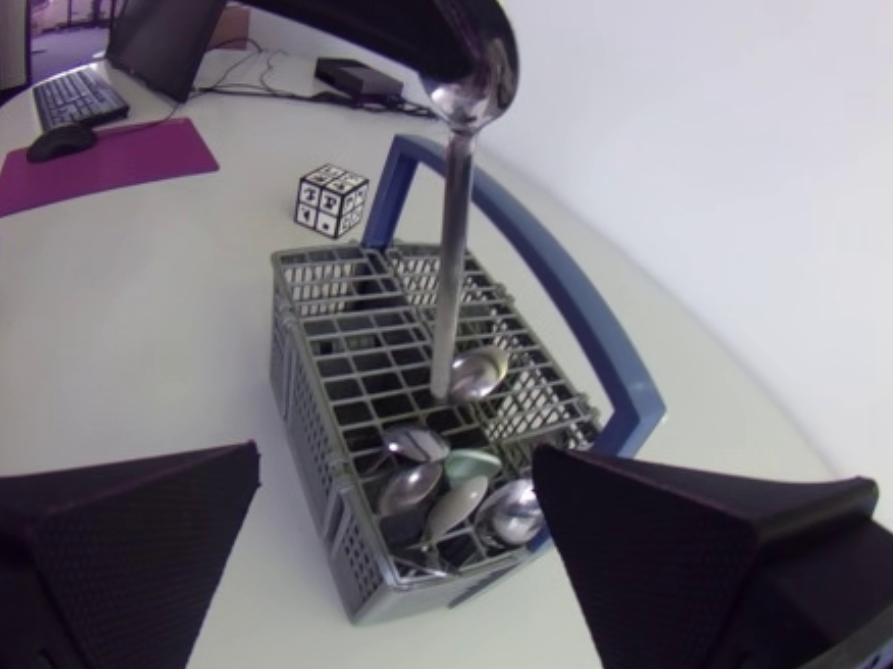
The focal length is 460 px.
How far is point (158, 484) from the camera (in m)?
0.065
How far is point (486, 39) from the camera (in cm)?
9.1
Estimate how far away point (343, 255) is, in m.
0.304
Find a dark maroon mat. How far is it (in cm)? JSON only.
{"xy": [102, 160], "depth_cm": 55.5}
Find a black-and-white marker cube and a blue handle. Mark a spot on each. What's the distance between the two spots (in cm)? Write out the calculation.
Black-and-white marker cube: pixel (333, 196), depth ~ 49.5 cm
Blue handle: pixel (578, 300), depth ~ 15.5 cm
Offset across the image ~ 19.7 cm
Depth offset = 49.5 - 15.5 = 34.0 cm
Total distance = sqrt(offset across the image**2 + depth offset**2) = sqrt(19.7**2 + 34.0**2) = 39.3 cm
